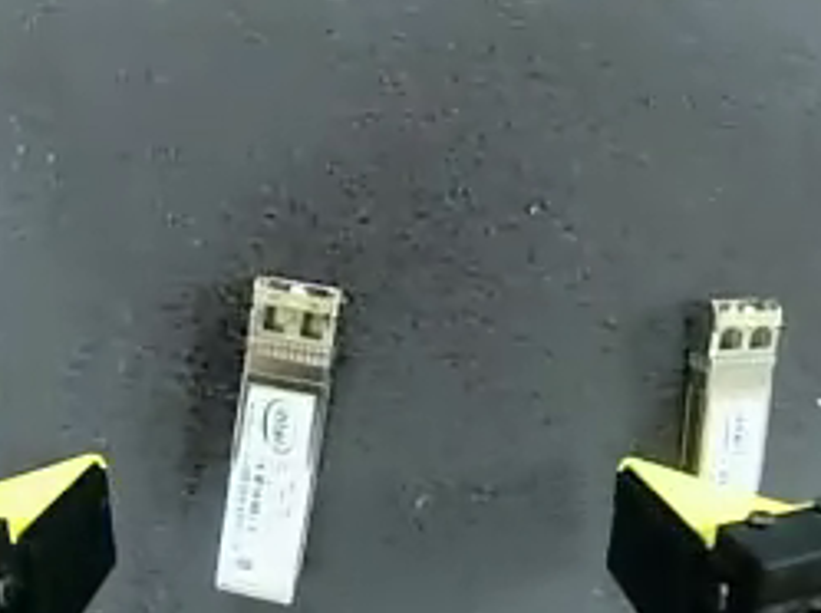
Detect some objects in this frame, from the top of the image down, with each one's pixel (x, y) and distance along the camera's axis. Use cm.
silver SFP transceiver module: [291, 327]; 10.9 cm
silver SFP transceiver module: [733, 347]; 10.7 cm

